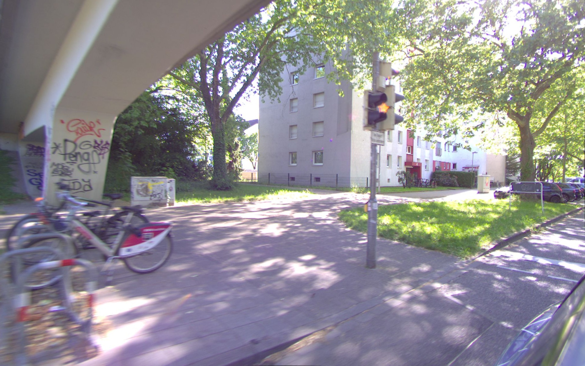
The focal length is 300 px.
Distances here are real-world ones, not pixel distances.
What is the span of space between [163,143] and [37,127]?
31.9ft

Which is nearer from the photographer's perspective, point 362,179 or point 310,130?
point 362,179

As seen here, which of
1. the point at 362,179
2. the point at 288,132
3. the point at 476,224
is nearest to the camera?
the point at 476,224

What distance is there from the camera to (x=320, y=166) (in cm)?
2943

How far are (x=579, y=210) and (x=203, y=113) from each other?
850 inches

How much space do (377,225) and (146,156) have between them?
15.9m

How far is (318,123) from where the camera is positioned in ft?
98.1

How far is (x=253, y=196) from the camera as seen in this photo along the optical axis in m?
14.0

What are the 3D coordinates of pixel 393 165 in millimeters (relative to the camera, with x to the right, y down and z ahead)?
(11421, -1494, 32981)

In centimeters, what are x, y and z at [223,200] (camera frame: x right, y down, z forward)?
(-279, 87, 1288)

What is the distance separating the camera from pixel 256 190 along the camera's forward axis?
18.1 metres

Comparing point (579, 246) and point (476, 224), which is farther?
point (476, 224)

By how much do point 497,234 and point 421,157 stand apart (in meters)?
33.9

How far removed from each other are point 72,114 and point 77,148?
1.17m

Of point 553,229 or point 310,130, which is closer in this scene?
point 553,229

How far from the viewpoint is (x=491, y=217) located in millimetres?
10058

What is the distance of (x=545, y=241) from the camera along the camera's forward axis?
768 centimetres

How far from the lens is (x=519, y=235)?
801 centimetres

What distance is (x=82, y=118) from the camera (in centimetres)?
936

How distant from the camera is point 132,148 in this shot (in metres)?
18.8

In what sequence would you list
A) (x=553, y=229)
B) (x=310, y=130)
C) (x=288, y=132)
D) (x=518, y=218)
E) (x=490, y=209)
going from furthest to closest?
(x=288, y=132) > (x=310, y=130) > (x=490, y=209) > (x=518, y=218) > (x=553, y=229)

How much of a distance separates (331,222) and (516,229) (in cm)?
514

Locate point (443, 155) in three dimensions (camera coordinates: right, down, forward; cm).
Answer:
(2318, -349, 4523)
